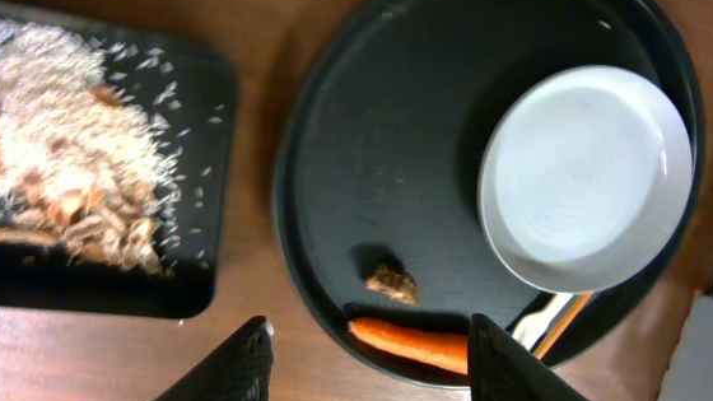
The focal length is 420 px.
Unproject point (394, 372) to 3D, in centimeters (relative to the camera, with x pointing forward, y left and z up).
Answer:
(34.8, -3.2, -14.4)

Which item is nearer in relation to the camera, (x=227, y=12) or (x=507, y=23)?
(x=227, y=12)

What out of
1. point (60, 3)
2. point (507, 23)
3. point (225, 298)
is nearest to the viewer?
point (60, 3)

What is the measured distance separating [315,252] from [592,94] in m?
0.259

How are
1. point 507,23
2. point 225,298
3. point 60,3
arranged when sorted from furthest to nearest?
point 225,298, point 507,23, point 60,3

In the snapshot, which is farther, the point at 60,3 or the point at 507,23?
the point at 507,23

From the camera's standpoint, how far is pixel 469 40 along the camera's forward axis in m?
0.303

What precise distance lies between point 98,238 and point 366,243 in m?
0.195

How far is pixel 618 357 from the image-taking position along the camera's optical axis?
41.5cm

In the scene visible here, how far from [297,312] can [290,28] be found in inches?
8.71

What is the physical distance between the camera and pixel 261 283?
13.21 inches

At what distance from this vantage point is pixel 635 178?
353mm

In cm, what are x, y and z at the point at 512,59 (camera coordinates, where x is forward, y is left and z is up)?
(31.2, -12.1, 10.9)

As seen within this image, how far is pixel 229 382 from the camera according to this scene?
0.231 ft

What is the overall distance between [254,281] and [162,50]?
0.596 ft

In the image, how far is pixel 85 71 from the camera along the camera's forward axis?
274 millimetres

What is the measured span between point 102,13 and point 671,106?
16.92 inches

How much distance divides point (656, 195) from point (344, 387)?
0.328 metres

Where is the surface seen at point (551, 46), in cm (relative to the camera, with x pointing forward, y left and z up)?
(31.3, -15.3, 12.1)

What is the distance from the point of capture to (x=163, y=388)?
0.347 meters

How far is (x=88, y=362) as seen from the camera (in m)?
0.332

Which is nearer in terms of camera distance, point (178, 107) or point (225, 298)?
point (178, 107)

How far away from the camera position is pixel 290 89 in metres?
0.299
